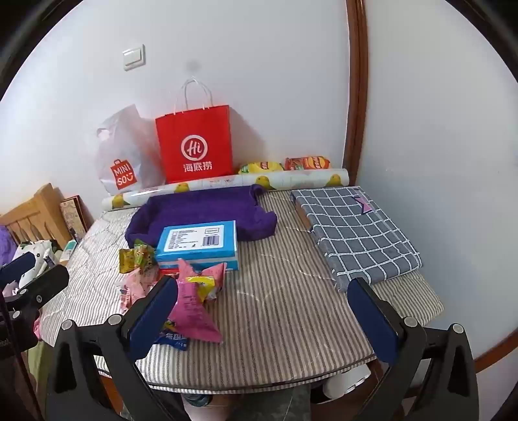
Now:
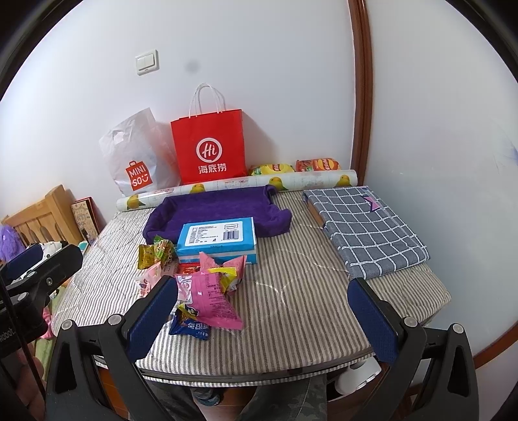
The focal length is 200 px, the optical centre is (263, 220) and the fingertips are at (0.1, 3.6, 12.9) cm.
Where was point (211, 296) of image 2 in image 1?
[187, 307]
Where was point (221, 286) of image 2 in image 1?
[198, 297]
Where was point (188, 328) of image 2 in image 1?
[167, 338]
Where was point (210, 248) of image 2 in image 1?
[189, 255]
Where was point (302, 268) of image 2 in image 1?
[286, 276]
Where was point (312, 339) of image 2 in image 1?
[294, 351]
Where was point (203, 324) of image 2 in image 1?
[181, 335]
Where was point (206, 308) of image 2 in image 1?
[183, 319]
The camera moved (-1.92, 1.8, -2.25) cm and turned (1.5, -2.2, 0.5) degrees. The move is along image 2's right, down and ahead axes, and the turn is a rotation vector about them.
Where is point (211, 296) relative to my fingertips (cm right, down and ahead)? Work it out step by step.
Match in image 1: (187, 307)
Lens distortion: too large to triangulate
Estimated depth ~ 26.4 cm
Right of the camera ~ -7.4 cm
Down from the camera ~ 10.8 cm
Offset = (right, down, depth) - fingertips = (-7.4, 10.8, 26.4) - (0.1, 3.6, 12.9) = (-7.5, 7.2, 13.5) cm
Is that point where the fingertips would close? no
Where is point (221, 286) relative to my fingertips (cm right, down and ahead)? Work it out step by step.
Match in image 1: (198, 297)
Lens distortion: too large to triangulate
Estimated depth ~ 28.9 cm
Right of the camera ~ -6.3 cm
Down from the camera ~ 10.1 cm
Offset = (right, down, depth) - fingertips = (-6.3, 10.1, 28.9) - (0.1, 3.6, 12.9) = (-6.4, 6.5, 16.0) cm
Is that point where the fingertips would close? no
